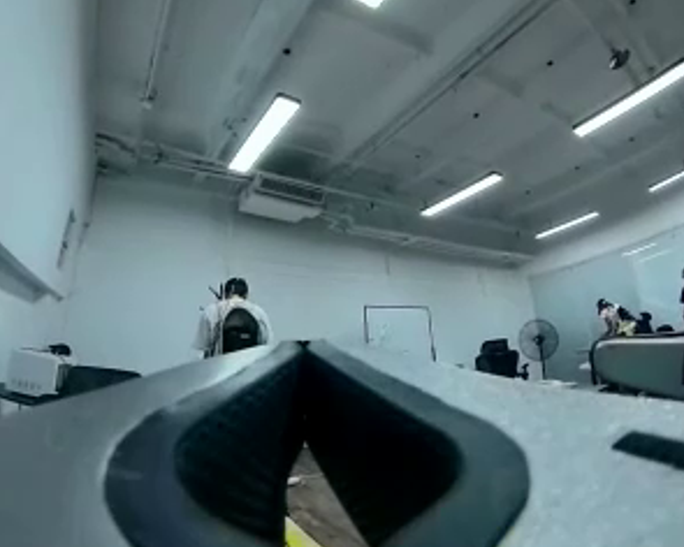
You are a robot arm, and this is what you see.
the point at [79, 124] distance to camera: 215.4 cm
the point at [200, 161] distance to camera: 372.8 cm
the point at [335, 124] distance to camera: 365.1 cm
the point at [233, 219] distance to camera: 449.4 cm
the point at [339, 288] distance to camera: 525.6 cm
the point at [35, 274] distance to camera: 195.2 cm
